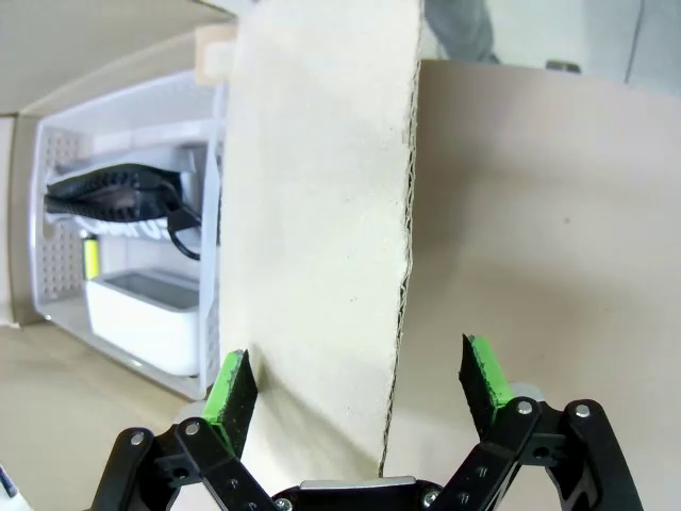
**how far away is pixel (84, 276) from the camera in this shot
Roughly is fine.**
41 centimeters

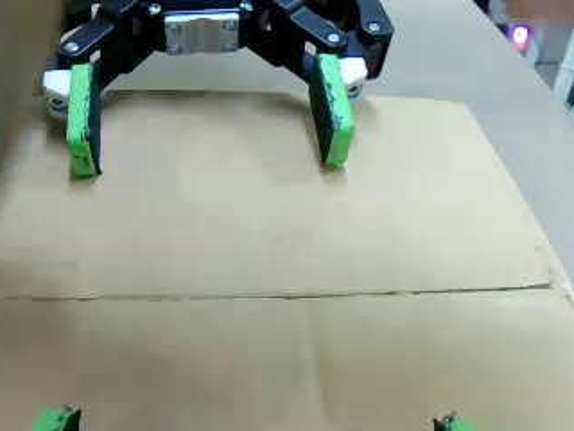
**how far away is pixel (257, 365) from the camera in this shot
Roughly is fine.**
17 centimeters

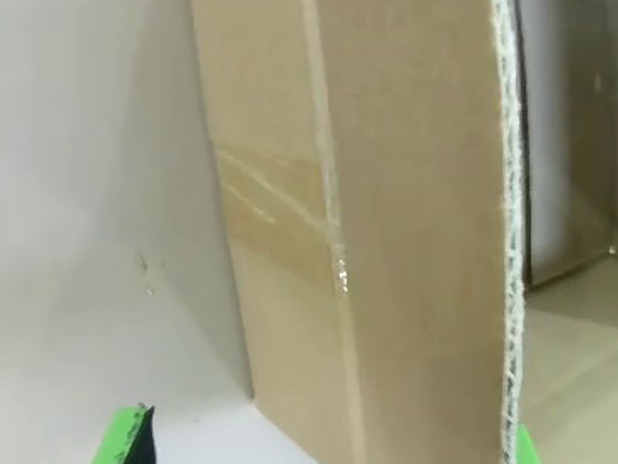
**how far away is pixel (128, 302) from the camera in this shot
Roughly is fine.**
28 centimeters

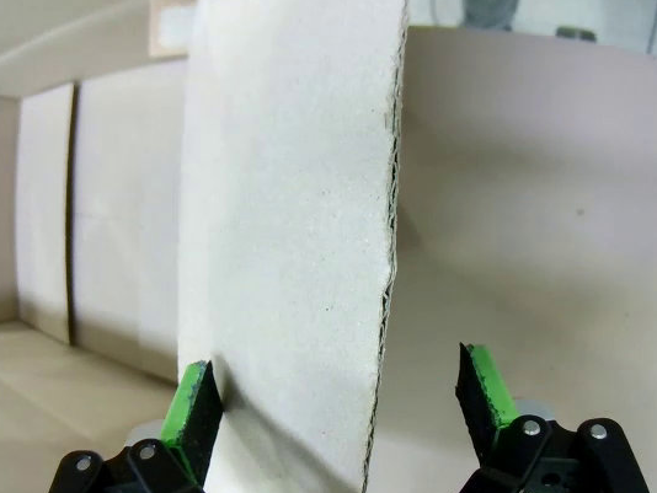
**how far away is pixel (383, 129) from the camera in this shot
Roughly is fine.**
10 centimeters

